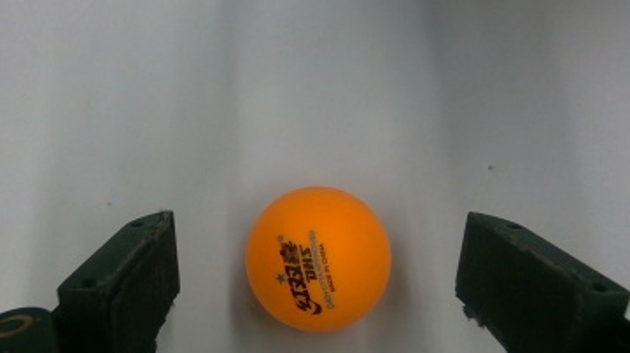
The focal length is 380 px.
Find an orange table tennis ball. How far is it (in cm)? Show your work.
Pixel: (317, 247)
Opposite edges: (245, 259), (389, 259)
Span in pixels = 389 - 245 = 144 px
Physical span: about 3.8 cm
Depth = focal length * physical span / span in pixels = 380 * 3.8 / 144 = 10.0 cm
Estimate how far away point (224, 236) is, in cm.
13.7
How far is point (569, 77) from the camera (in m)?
0.137
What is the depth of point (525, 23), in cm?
14.3
